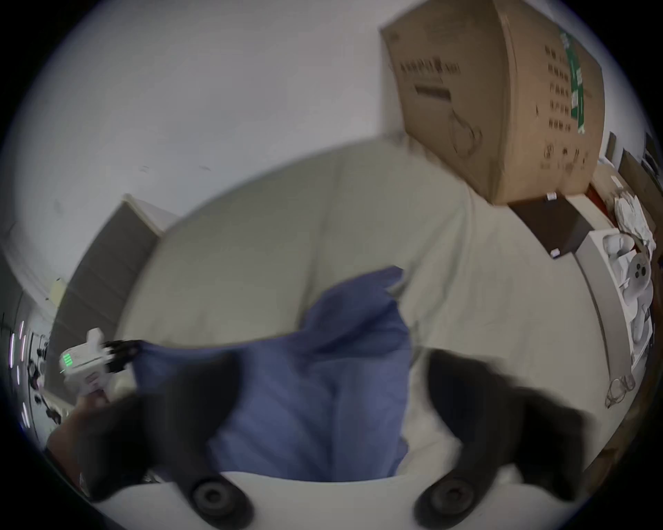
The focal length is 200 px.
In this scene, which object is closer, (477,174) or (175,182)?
(477,174)

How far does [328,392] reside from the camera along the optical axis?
0.629ft

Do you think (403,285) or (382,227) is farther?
(382,227)

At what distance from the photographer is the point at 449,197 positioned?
0.365 metres

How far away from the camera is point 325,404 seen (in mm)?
184

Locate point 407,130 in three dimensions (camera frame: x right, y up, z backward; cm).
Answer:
(32.3, 57.4, -66.7)

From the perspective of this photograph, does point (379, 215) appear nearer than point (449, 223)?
No

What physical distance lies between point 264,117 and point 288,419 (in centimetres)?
93.3

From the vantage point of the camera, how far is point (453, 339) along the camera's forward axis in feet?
0.699

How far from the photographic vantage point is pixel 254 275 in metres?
0.384

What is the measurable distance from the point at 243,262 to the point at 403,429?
17.00 inches

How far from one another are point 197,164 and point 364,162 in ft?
2.580

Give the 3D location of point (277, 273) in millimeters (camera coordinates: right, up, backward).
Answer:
(-103, -16, -368)

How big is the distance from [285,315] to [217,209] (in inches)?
24.88

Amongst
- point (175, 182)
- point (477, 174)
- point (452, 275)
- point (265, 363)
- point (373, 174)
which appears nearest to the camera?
point (265, 363)

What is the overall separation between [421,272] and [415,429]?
8.75 inches

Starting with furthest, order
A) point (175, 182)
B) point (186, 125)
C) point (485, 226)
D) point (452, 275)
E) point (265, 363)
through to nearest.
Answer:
point (175, 182) > point (186, 125) > point (485, 226) > point (452, 275) > point (265, 363)

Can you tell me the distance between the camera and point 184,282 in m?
0.463

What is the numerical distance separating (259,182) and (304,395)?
75.3 centimetres

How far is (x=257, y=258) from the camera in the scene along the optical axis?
1.359 feet

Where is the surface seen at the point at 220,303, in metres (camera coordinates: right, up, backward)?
(-0.234, -0.080, -0.367)

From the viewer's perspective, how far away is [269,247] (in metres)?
0.424

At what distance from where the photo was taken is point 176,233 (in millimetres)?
742
